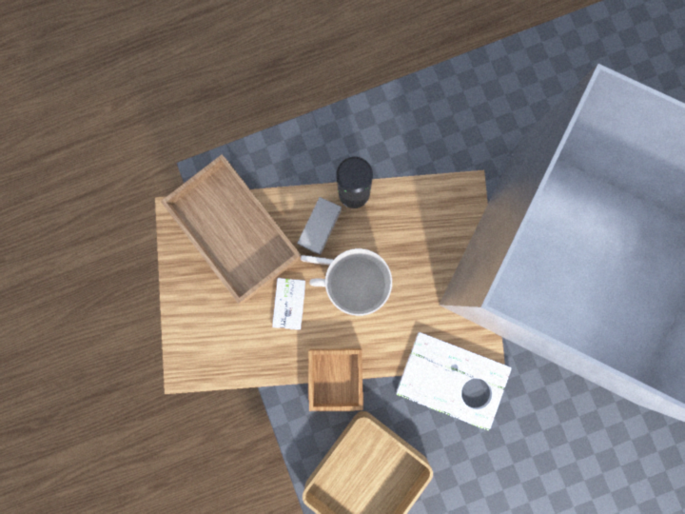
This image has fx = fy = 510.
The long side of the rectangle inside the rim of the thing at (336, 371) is 8 cm.
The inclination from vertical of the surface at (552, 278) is 90 degrees.
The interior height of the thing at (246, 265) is 3 cm.
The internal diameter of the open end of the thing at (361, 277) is 9 cm.
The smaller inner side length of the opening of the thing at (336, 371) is 7 cm.
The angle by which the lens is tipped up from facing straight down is 5 degrees.
